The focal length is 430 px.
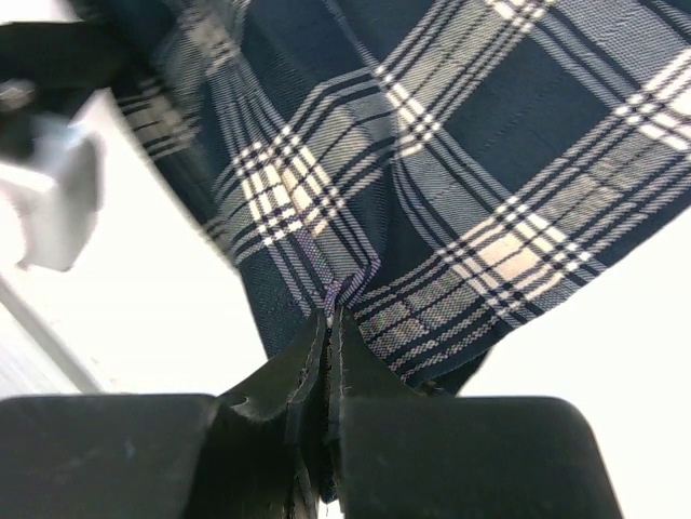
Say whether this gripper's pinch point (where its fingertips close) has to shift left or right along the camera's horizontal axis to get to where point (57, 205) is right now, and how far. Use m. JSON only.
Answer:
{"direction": "left", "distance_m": 0.070}

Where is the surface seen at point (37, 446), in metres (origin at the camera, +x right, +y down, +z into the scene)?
(-0.023, 0.014, 0.032)

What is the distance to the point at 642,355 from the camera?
0.265 meters

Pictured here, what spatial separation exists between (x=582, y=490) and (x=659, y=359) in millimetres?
300

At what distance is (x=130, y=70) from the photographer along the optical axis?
0.228 metres

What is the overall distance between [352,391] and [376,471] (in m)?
0.049

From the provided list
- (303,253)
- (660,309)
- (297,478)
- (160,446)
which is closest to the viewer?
(160,446)

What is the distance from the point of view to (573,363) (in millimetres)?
272

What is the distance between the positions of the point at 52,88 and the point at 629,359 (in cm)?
34.7

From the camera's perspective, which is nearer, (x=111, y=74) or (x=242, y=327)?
(x=111, y=74)

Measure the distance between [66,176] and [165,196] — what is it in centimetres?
16.7

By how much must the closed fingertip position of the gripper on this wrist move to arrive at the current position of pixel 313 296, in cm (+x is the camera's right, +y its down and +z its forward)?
(-0.8, -0.6, 2.1)

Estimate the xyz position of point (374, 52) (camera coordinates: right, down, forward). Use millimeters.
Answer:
(12, -98, 199)

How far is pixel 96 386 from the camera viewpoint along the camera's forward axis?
1.064 ft

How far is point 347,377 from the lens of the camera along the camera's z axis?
0.086 meters

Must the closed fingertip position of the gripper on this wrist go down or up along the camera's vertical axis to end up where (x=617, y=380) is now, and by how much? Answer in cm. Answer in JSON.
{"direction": "down", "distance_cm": 5.6}

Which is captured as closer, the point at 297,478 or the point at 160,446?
the point at 160,446

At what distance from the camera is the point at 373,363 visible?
0.308 feet

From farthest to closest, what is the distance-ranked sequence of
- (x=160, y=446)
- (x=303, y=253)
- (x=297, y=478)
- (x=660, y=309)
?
(x=660, y=309) > (x=303, y=253) > (x=297, y=478) > (x=160, y=446)

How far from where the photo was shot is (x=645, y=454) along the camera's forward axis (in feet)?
0.945

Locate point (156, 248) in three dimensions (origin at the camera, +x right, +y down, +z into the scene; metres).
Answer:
(-0.127, -0.010, 0.281)

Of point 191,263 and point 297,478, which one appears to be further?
point 191,263

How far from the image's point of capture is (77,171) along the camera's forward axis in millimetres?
112

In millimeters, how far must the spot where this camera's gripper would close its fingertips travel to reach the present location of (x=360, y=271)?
31

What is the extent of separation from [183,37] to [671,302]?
313mm

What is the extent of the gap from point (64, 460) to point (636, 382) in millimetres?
323

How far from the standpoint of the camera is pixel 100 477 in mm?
30
